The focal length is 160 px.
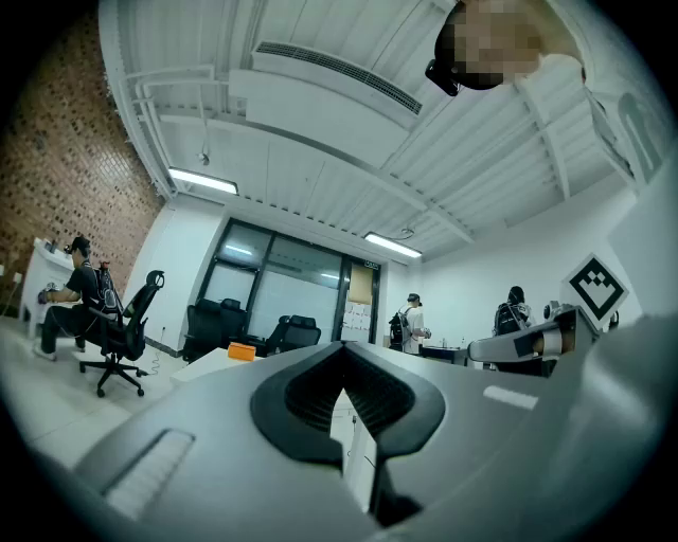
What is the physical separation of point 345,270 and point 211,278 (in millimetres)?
2680

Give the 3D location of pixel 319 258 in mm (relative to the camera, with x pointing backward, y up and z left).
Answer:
(-3386, 149, 482)

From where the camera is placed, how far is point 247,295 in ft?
8.369

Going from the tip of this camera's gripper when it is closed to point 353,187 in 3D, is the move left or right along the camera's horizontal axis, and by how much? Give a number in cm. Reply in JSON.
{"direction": "right", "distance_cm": 16.0}

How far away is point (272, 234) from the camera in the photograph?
10.102 feet

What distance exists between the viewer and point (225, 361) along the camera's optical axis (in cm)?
63.5

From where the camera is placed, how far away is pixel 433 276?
318.0 centimetres

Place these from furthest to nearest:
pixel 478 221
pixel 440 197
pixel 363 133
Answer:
pixel 478 221 > pixel 440 197 > pixel 363 133

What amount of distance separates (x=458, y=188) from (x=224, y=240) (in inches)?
155.62

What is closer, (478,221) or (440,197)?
(440,197)

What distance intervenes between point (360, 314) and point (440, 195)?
2679mm

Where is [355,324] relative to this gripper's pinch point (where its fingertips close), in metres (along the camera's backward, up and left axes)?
(-3.098, -1.183, -0.277)

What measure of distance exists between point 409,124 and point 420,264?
3.006 meters

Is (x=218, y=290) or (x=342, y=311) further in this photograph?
(x=342, y=311)

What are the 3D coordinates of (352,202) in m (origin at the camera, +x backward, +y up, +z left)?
(-2.469, 1.023, -0.169)

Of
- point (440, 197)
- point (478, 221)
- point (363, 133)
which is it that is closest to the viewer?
point (363, 133)

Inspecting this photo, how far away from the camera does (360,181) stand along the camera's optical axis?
2054 millimetres

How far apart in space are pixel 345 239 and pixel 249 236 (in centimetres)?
196.4

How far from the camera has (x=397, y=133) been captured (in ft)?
3.598

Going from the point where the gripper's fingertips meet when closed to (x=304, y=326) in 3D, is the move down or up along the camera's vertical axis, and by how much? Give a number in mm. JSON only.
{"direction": "down", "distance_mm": 760}

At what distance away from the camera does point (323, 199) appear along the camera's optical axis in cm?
249.4

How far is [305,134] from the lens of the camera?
3.987ft

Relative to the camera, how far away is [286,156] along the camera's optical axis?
177.9 centimetres

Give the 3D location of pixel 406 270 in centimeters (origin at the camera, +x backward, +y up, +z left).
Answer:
(-378.9, -11.9, -160.2)

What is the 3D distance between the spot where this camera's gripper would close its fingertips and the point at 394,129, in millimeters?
1604

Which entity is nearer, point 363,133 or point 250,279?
point 363,133

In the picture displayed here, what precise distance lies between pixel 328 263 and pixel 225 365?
292.2cm
